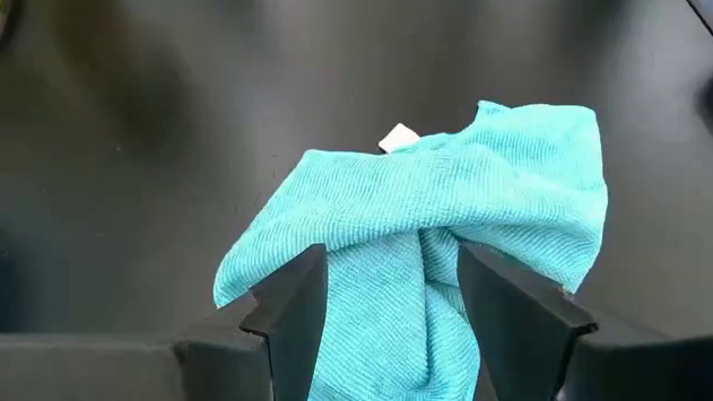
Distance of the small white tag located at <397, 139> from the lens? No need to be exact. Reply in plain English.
In camera coordinates, the small white tag located at <397, 139> has a depth of 22 cm.

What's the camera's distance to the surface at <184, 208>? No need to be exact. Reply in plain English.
The surface at <184, 208> has a depth from the camera of 21 cm.

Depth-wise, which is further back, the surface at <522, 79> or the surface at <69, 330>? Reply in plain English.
As for the surface at <522, 79> and the surface at <69, 330>, the farther away is the surface at <522, 79>.

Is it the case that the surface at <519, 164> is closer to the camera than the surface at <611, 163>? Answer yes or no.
yes

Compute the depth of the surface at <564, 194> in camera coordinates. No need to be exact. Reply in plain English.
The estimated depth of the surface at <564, 194> from the camera is 15 cm.

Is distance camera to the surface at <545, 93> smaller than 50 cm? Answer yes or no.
yes

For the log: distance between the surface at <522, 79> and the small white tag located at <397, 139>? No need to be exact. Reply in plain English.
The surface at <522, 79> and the small white tag located at <397, 139> are 9 cm apart.

